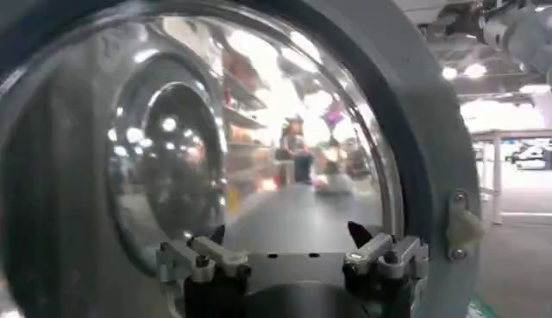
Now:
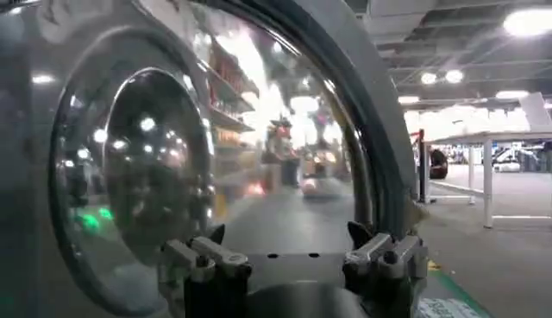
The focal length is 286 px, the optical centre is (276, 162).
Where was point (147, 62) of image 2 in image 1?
[171, 77]
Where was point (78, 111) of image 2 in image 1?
[122, 121]
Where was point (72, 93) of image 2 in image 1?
[118, 108]
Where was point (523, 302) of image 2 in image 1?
[517, 291]
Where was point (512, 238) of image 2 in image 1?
[521, 234]
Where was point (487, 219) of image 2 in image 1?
[496, 215]
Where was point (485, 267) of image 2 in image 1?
[487, 260]
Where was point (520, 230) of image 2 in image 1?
[531, 227]
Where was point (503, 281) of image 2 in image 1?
[502, 273]
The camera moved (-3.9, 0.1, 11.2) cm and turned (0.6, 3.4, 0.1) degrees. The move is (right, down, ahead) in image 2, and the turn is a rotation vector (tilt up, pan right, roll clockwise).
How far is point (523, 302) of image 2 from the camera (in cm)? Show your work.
In image 1: (517, 291)
Lens distortion: small
With the camera's turn undone = (517, 291) rotated by (-0.6, -3.4, -0.1) degrees = (491, 288)
Parallax in x = 491 - 523 = -32 px
Pixels from centre = 491 - 276 = 215 px
Depth = (focal length * move right - pixels from centre * move ahead) / parallax = (286 * (-3.9) - 215 * 11.2) / (-32) = (-1115.4 - 2408) / (-32) = -3523.4 / (-32) = 110.1 cm
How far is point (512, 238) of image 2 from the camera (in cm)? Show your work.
In image 1: (521, 234)
Lens distortion: small
With the camera's turn undone = (521, 234) rotated by (-0.6, -3.4, -0.1) degrees = (494, 233)
Parallax in x = 494 - 512 = -18 px
Pixels from centre = 494 - 276 = 218 px
Depth = (focal length * move right - pixels from centre * move ahead) / parallax = (286 * (-3.9) - 218 * 11.2) / (-18) = (-1115.4 - 2441.6) / (-18) = -3557 / (-18) = 197.6 cm
